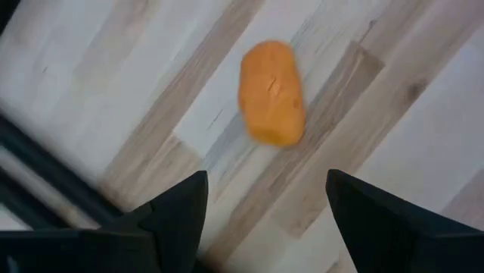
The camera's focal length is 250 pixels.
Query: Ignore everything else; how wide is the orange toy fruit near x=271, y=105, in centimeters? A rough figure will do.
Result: around 5 cm
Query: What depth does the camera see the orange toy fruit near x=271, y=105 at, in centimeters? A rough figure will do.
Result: around 20 cm
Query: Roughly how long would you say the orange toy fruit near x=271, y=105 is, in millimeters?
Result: around 89 mm
